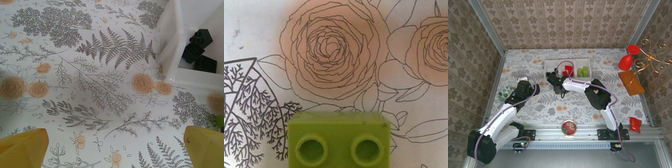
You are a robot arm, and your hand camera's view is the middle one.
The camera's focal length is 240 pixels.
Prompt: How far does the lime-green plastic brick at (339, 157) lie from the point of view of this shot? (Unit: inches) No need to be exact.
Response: 3 inches

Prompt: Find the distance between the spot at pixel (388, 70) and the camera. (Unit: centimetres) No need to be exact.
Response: 9 centimetres

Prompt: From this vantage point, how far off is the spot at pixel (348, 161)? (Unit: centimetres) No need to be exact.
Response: 7 centimetres

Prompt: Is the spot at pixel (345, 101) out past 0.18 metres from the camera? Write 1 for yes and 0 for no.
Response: 0

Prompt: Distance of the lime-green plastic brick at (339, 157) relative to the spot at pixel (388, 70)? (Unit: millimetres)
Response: 37 millimetres

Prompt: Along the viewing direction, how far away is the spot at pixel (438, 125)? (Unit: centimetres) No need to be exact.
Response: 9 centimetres

